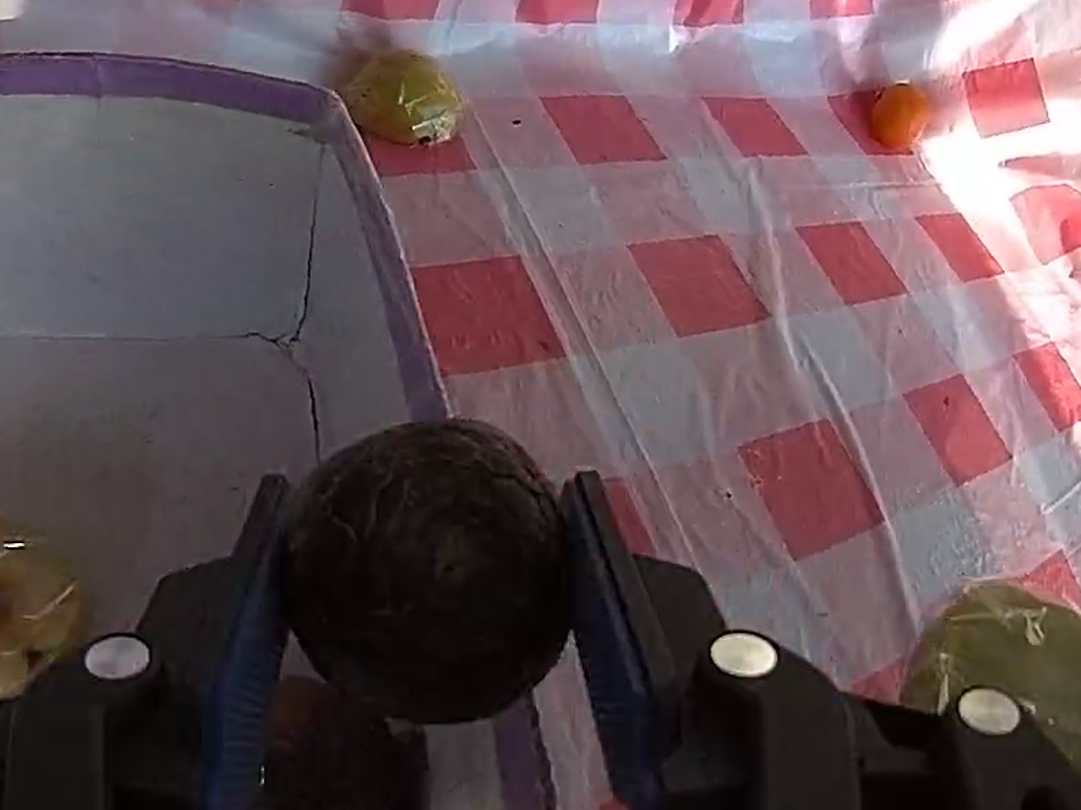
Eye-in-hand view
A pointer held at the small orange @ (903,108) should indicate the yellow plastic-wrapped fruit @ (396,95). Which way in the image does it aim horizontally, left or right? left
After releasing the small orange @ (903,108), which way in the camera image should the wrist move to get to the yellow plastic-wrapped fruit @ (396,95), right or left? left
